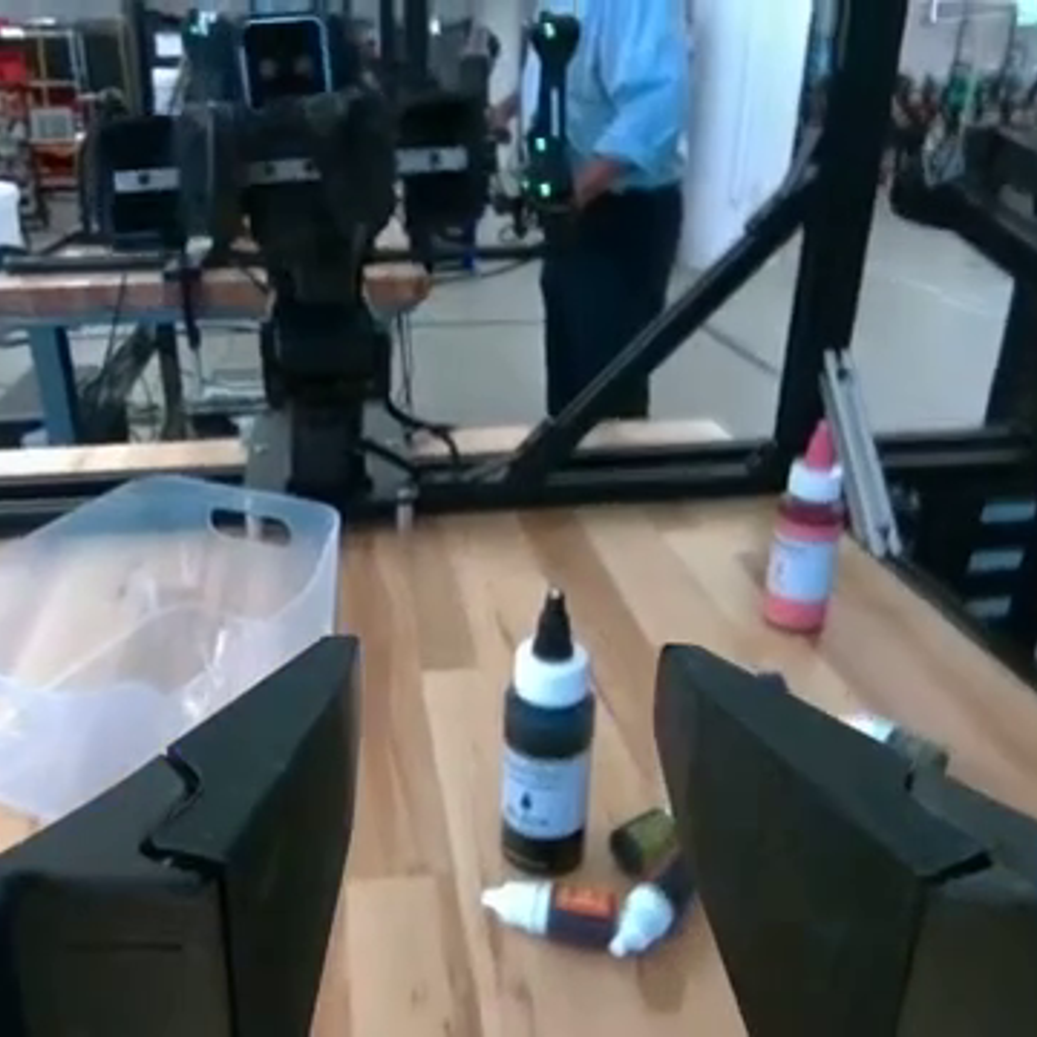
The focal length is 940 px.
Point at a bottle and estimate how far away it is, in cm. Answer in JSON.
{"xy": [545, 695], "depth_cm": 34.4}
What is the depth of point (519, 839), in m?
0.37
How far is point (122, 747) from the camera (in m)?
0.38
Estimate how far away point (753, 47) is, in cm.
378.0
